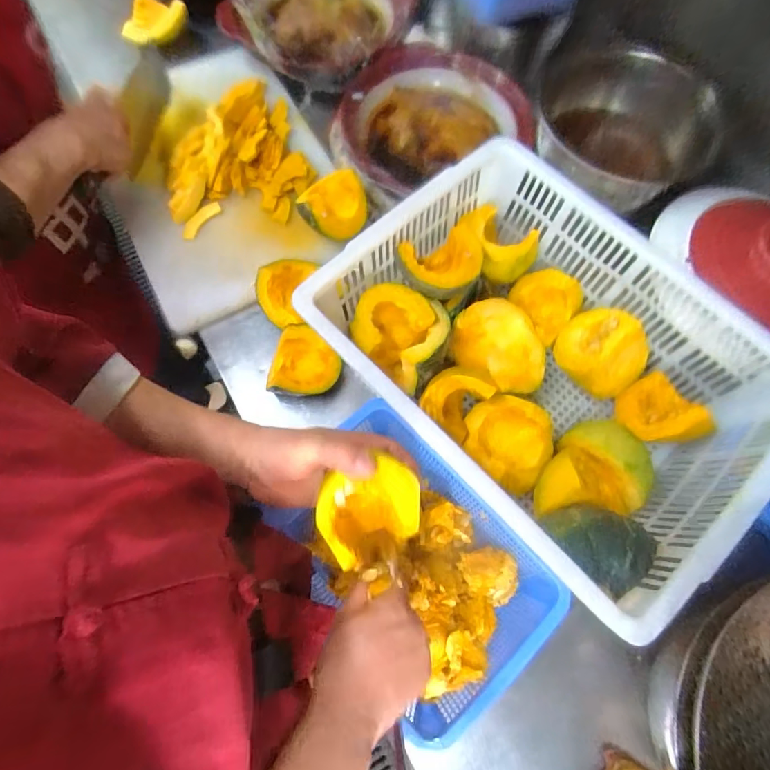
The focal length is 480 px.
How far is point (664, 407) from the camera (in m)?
0.594
